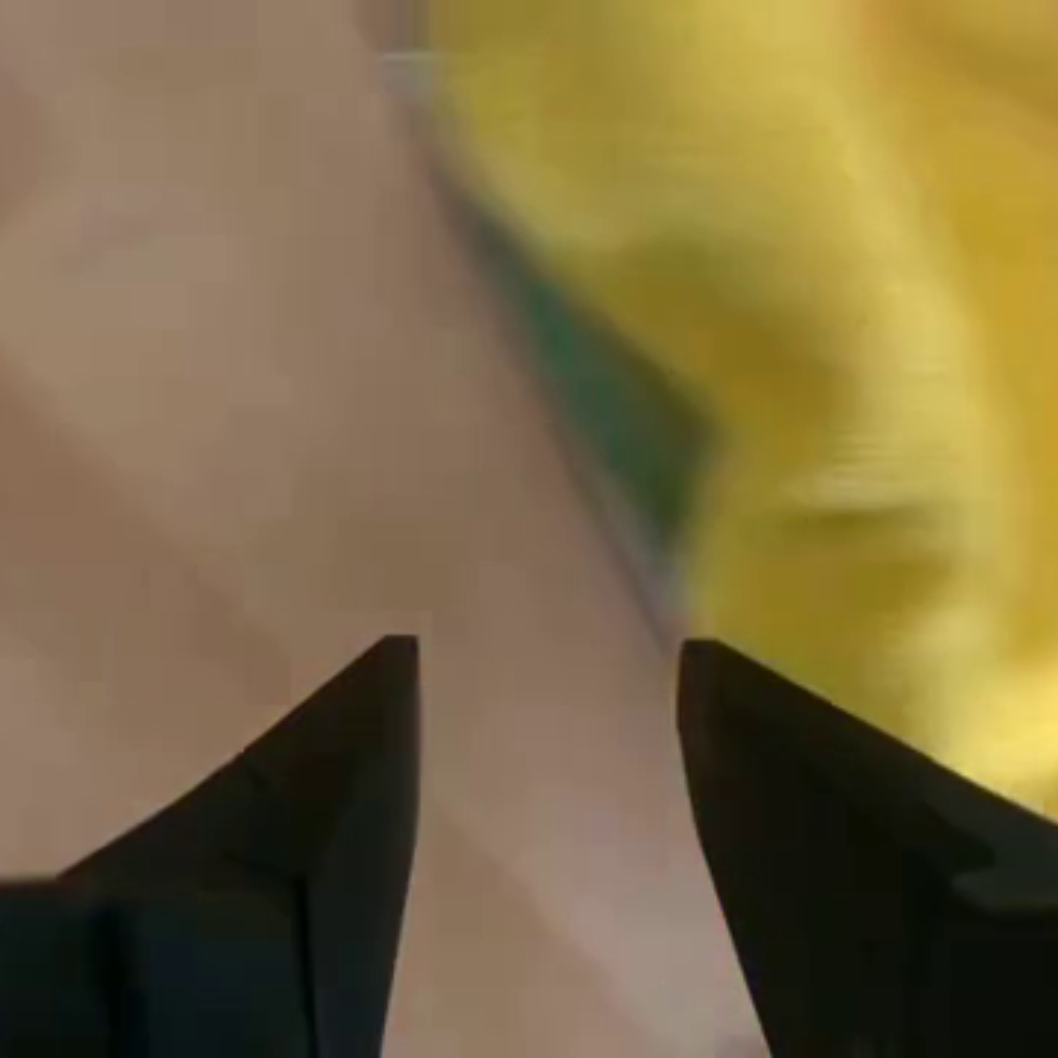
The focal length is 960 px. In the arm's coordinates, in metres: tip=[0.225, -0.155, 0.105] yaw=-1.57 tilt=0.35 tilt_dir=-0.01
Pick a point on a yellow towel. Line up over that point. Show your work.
Yellow towel: pixel (1056, 504)
Spot straight below the gripper: (522, 599)
Gap right in the image ≈ 0.084 m
Gap up in the image ≈ 0.022 m
Image right, in the arm's axes = (cos(yaw), sin(yaw)) = (cos(-1.57), sin(-1.57)) = (0.001, -1.000)
Image up, in the arm's axes = (-sin(yaw), cos(yaw)) = (1.000, 0.001)
Move = gap right × image right + gap up × image up = 0.084 × (0.001, -1.000) + 0.022 × (1.000, 0.001) = (0.022, -0.084) m
Target = tip + move = (0.225, -0.155) + (0.022, -0.084) = (0.247, -0.239) m
Distance to move = √(0.022² + (-0.084)²) = 0.087 m
Lined up before the move (within 0.02 m)? 0.087 ≥ 0.02, so no
